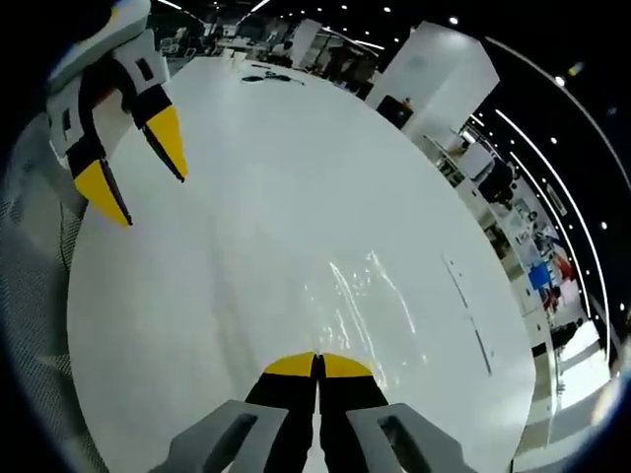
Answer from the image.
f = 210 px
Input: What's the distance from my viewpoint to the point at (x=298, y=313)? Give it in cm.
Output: 18.9
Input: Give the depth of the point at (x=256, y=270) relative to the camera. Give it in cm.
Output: 19.4
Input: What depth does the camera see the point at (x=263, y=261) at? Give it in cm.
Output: 20.3
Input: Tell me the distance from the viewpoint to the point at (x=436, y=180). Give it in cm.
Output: 70.7
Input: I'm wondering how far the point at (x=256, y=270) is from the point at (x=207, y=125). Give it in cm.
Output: 30.1
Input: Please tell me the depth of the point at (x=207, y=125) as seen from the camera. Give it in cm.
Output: 28.8
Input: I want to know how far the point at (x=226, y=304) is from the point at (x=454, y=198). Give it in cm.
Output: 90.5
